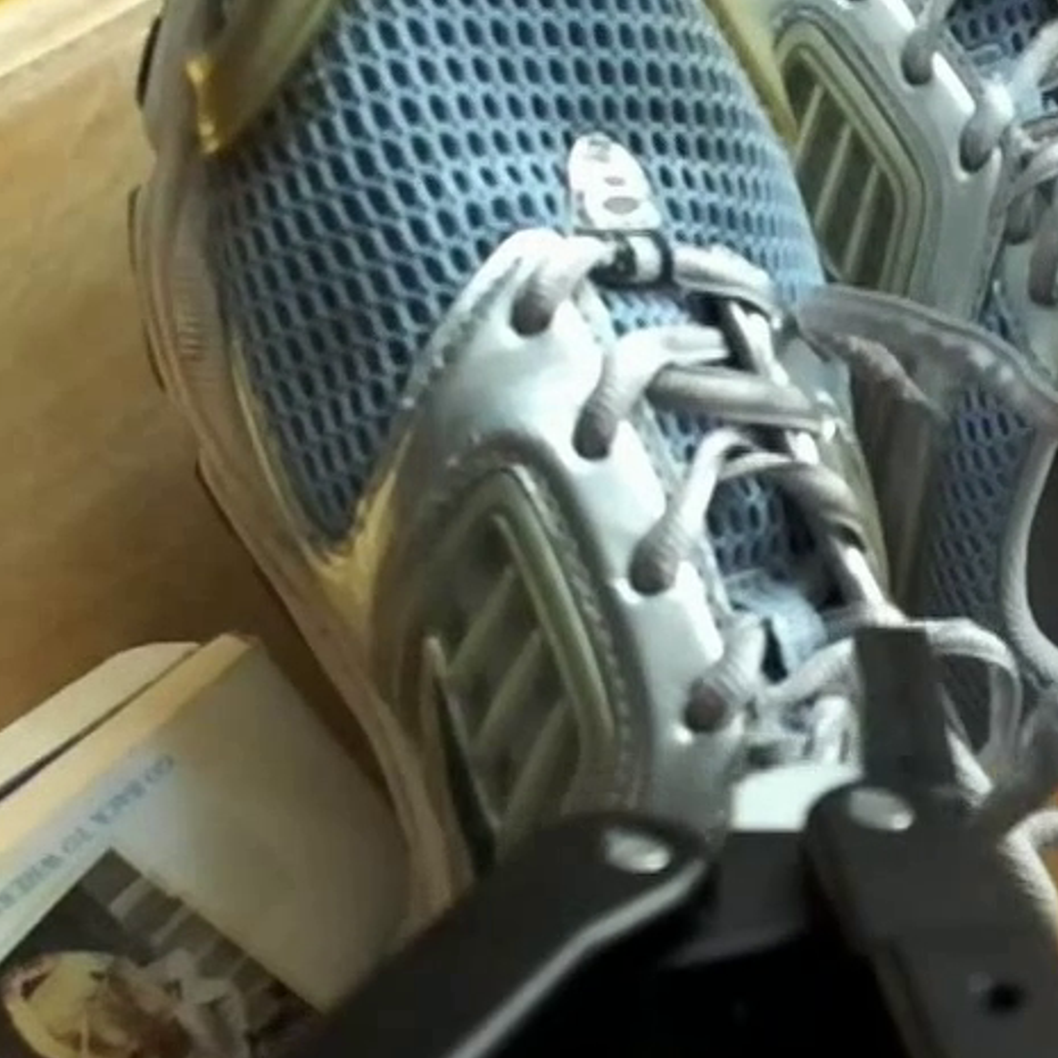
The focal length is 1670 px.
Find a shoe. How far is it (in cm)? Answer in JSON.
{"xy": [474, 233], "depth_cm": 20.2}
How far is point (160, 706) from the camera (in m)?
0.253
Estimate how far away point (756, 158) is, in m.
0.236
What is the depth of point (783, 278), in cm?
23.8
